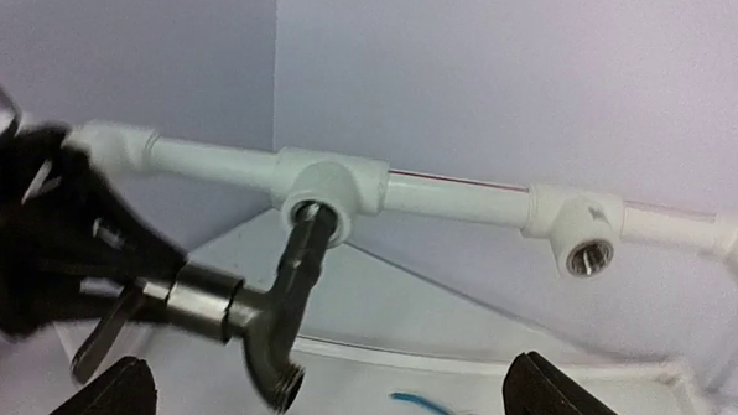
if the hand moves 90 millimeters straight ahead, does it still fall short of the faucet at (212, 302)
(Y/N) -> N
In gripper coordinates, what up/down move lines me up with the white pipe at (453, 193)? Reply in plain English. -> It's 29 millimeters down in the gripper's frame.
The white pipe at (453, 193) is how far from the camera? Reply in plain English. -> Looks like 236 millimeters.
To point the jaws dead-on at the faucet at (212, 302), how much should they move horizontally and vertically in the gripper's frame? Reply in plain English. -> It's 46 millimeters left and 29 millimeters down in the gripper's frame.
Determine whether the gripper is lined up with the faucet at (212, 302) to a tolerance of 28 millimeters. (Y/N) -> N
